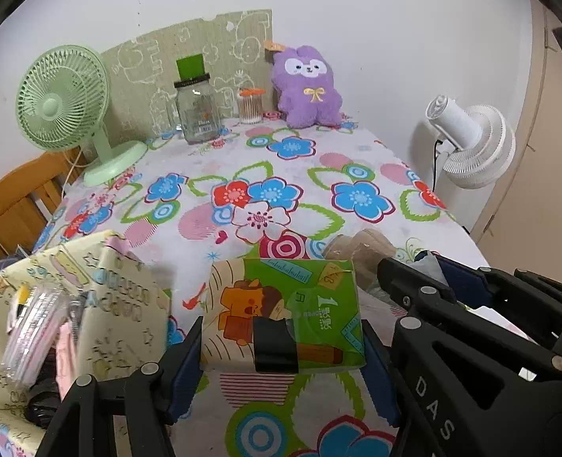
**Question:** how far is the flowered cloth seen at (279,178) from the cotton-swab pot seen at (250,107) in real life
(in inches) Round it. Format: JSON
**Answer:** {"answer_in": 10}

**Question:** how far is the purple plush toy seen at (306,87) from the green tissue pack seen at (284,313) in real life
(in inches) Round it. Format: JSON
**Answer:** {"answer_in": 19}

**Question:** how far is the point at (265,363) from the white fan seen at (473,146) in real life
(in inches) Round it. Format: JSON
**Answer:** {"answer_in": 29}

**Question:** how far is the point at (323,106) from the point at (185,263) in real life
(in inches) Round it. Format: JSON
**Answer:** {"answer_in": 16}

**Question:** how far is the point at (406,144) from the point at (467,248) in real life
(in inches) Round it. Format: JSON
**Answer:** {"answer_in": 24}

